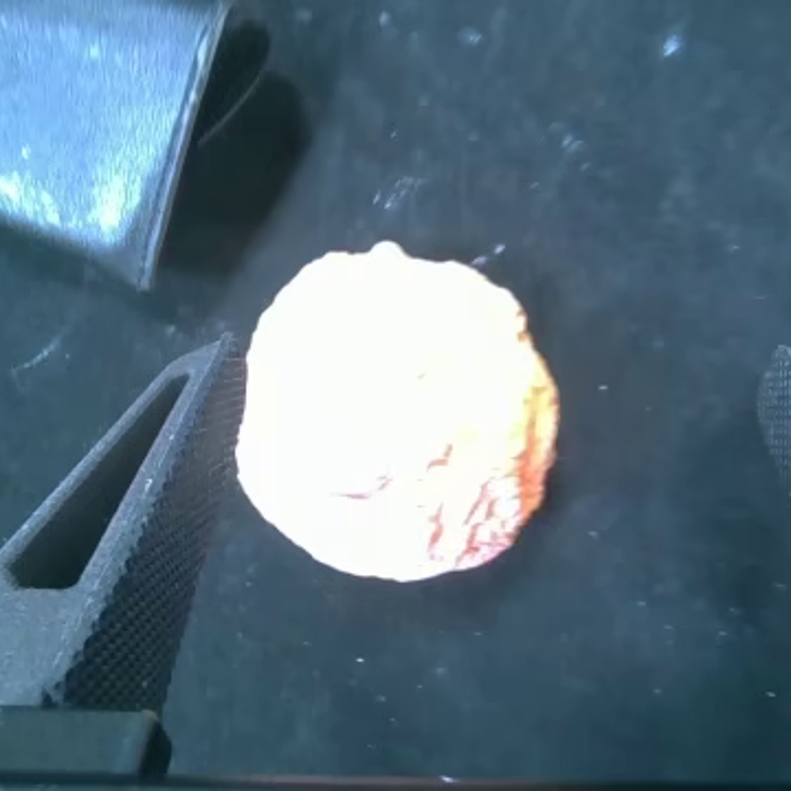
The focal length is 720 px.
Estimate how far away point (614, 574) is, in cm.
19.0
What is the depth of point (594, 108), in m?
0.185
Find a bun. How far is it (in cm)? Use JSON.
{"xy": [398, 418], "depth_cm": 14.1}
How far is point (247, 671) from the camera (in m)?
0.198
